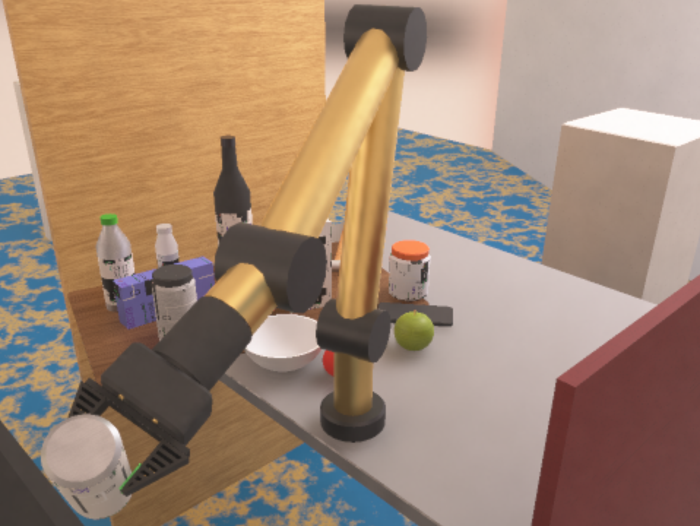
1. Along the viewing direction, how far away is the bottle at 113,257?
Judging by eye, the bottle at 113,257 is 1.27 m from the camera.
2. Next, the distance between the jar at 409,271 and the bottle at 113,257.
The jar at 409,271 and the bottle at 113,257 are 0.57 m apart.
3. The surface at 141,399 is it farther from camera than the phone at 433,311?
No.
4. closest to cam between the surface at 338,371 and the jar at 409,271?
Comparing how far the surface at 338,371 and the jar at 409,271 are from the camera, the nearer is the surface at 338,371.
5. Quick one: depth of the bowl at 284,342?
From the lens, the bowl at 284,342 is about 1.20 m away.
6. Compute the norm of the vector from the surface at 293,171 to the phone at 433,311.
distance from the surface at 293,171 to the phone at 433,311 is roughly 0.68 m
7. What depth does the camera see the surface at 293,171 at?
From the lens, the surface at 293,171 is about 0.69 m away.
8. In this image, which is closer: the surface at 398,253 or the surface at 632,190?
Checking the surface at 398,253 against the surface at 632,190, the one with less depth is the surface at 398,253.
